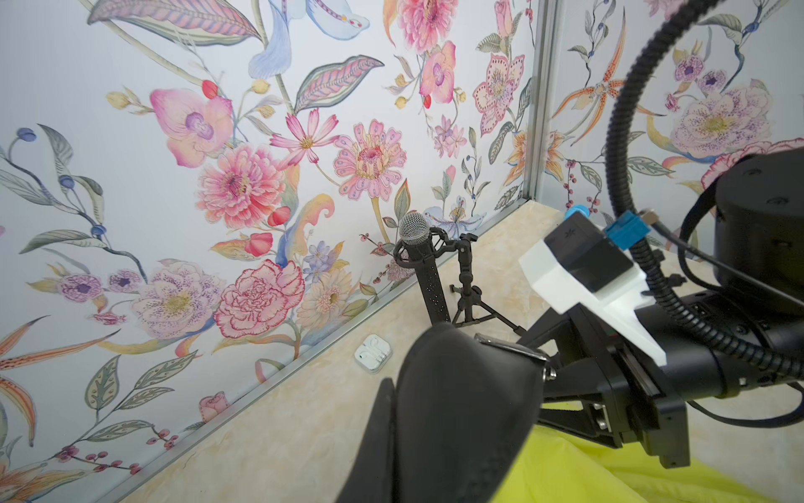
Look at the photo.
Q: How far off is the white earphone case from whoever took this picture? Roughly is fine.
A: 53 centimetres.
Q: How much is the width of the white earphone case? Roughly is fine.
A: 6 centimetres.
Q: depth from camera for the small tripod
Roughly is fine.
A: 44 centimetres.
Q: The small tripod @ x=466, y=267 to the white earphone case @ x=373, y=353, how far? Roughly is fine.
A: 24 centimetres.
